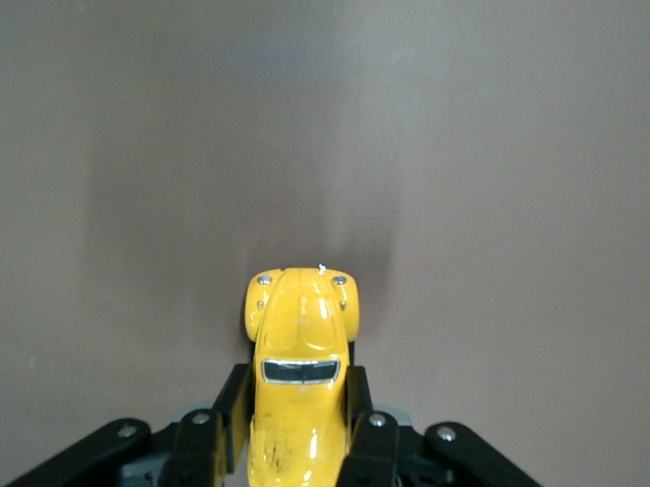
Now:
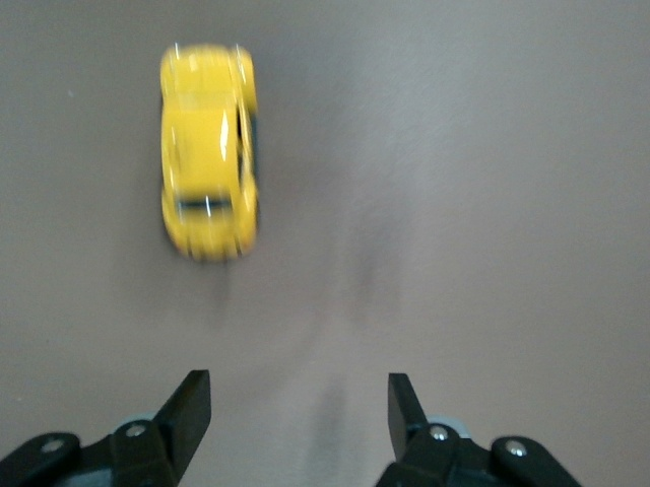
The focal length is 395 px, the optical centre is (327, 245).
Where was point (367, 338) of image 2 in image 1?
[466, 263]
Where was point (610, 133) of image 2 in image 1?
out of view
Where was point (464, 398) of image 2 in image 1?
[579, 319]
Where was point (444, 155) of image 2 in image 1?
[536, 40]
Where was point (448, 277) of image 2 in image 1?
[552, 185]
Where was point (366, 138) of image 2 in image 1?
[443, 27]
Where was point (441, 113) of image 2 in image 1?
out of view
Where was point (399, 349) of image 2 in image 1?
[503, 272]
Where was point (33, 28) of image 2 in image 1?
out of view
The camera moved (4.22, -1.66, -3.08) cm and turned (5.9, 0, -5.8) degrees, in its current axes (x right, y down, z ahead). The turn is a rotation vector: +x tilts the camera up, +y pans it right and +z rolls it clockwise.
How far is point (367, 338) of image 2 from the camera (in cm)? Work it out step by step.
Same point in image 1: (466, 263)
Lens distortion: small
Corrected for the turn = (466, 263) rotated by (-5.9, 0, 5.8) degrees = (463, 318)
Shift in x = 463 - 367 = 96 px
Pixels from centre = 463 - 327 = 136 px
Depth = (focal length * move right - pixels from centre * move ahead) / shift = (395 * 4.22 - 136 * (-3.08)) / 96 = (1666.9 - (-418.88)) / 96 = 2085.78 / 96 = 21.7 cm
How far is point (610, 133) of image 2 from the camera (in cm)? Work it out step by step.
Same point in image 1: out of view, so can't triangulate
Estimated depth: about 23.8 cm
